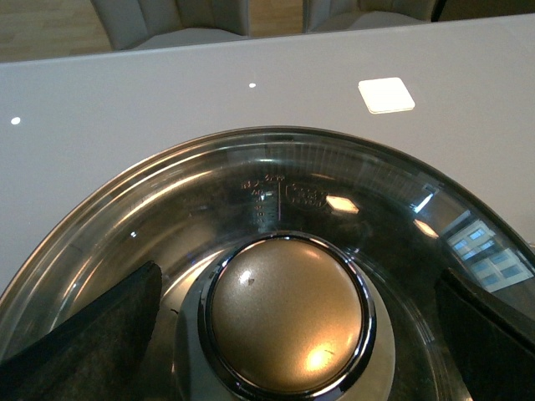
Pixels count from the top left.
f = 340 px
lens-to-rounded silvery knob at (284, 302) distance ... 3 inches
